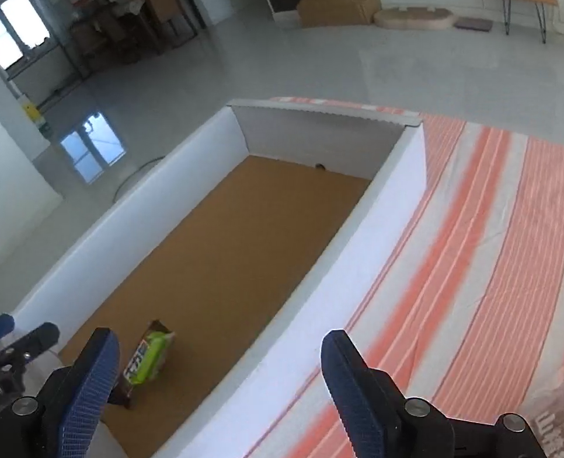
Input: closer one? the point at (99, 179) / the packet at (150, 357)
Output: the packet at (150, 357)
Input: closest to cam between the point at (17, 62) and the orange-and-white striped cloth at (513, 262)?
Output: the orange-and-white striped cloth at (513, 262)
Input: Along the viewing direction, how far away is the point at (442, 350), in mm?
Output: 288 mm
